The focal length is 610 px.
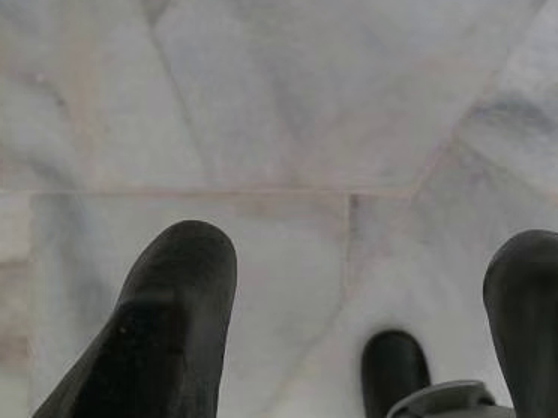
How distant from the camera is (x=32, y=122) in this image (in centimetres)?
68.6

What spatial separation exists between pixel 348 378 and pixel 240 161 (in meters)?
0.26

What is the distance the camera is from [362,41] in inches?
25.48

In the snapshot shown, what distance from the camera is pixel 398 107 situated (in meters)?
0.64

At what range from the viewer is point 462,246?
24.51 inches

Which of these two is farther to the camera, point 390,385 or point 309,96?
point 309,96

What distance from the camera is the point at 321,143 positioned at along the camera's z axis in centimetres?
64.5

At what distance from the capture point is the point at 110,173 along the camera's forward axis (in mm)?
672

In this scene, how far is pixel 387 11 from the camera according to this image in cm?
64.6

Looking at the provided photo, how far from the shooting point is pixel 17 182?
26.93 inches

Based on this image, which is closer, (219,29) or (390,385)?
(390,385)

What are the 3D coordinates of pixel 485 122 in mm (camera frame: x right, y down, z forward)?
(218, -92, 628)

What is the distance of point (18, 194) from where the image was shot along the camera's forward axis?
68.3 cm

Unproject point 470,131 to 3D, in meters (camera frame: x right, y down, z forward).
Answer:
(0.202, -0.082, 0.629)

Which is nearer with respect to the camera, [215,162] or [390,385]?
[390,385]

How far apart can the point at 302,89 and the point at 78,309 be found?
341 millimetres

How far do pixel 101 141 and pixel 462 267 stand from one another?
413mm

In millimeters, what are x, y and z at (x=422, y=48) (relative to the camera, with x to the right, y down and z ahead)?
(152, -170, 639)

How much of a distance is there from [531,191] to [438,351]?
0.641 ft

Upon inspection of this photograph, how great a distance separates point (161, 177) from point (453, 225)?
31.7 cm

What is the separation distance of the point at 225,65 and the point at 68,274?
0.939 ft
